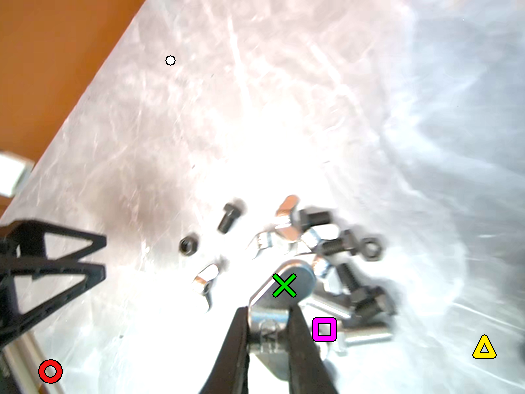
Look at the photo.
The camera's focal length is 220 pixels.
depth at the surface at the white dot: 435 mm
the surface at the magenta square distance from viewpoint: 219 mm
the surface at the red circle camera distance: 324 mm
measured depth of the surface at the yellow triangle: 177 mm
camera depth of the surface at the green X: 81 mm
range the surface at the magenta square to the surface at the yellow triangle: 127 mm
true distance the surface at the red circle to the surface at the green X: 438 mm
